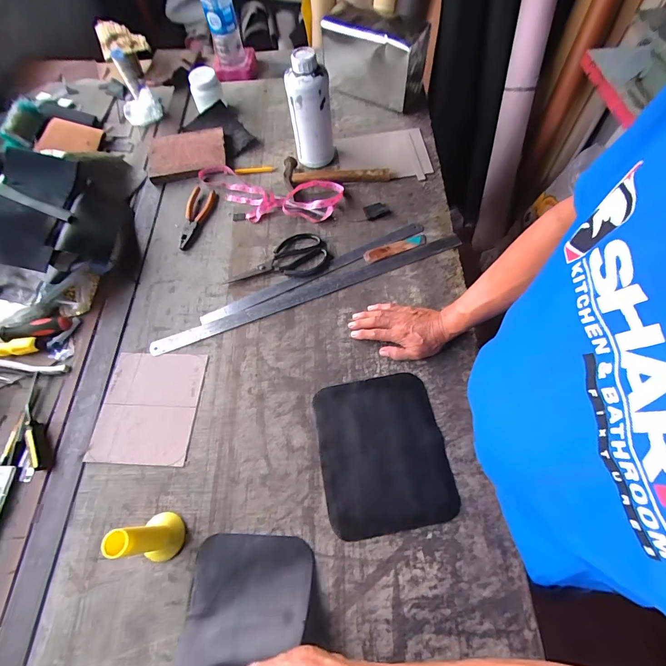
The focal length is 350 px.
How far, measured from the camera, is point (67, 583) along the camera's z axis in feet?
1.64

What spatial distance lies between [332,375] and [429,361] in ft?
0.56

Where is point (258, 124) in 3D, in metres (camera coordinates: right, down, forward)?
(-0.195, -0.544, 0.918)

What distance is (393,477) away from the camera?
53.1cm

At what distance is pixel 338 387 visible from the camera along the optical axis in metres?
0.59

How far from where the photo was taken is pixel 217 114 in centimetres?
92.3

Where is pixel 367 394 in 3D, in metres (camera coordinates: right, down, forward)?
(0.057, 0.101, 0.579)

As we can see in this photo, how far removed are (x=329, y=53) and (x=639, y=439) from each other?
41.43 inches

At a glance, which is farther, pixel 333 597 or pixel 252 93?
pixel 252 93

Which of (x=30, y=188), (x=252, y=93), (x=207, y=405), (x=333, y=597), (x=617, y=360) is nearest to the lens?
(x=617, y=360)

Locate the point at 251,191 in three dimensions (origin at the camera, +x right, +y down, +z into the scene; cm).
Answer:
(-18.8, -32.8, 81.3)

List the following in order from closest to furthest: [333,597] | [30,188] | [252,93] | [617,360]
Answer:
[617,360]
[333,597]
[30,188]
[252,93]

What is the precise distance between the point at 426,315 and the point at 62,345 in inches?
26.80

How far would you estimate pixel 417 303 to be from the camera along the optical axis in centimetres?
66.0

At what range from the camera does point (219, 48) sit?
3.240 ft

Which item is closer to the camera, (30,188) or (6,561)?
(6,561)

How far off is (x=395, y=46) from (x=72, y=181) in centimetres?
74.8

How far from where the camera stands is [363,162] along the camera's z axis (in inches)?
32.38

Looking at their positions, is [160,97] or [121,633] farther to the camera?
[160,97]

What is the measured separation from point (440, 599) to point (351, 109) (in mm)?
1040

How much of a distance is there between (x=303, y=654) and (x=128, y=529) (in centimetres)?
24.2

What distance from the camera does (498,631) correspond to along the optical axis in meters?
0.44

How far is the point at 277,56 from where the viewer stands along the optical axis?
1.07m
